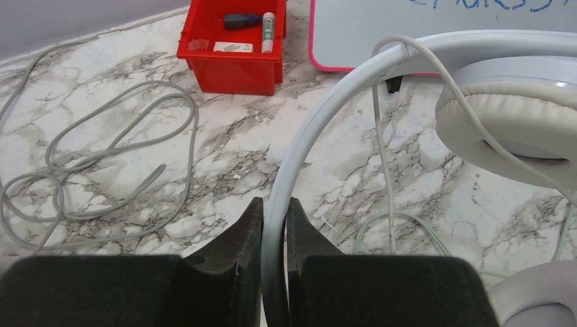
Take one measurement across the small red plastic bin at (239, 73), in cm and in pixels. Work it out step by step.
True span ≈ 12.0 cm
Edge pixels: (179, 43), (282, 47)
Apparent span = √((282 − 179)² + (47 − 43)²) = 103 px
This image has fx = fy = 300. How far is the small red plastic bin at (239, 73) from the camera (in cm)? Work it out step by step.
Depth = focal length × true span ÷ apparent span = 300 × 12.0 ÷ 103 = 35.0 cm
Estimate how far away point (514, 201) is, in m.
0.351
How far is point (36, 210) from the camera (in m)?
0.336
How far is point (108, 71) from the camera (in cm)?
42.3
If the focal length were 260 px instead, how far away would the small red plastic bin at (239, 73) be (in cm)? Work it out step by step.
Depth = focal length × true span ÷ apparent span = 260 × 12.0 ÷ 103 = 30.3 cm
